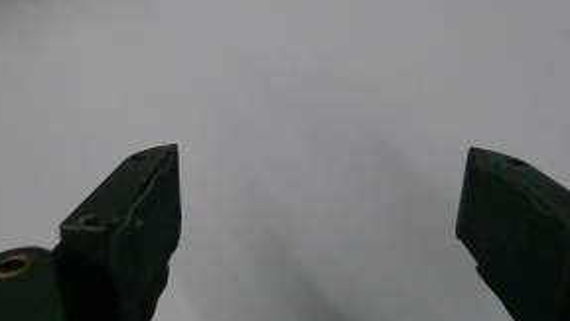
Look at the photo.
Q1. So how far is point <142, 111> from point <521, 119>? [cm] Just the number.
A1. 17.6

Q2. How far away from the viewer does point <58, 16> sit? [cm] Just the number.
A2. 25.6

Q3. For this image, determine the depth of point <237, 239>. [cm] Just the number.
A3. 17.1

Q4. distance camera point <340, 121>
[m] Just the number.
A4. 0.198

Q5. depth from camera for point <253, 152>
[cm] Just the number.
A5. 19.2

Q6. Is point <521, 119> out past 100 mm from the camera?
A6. yes

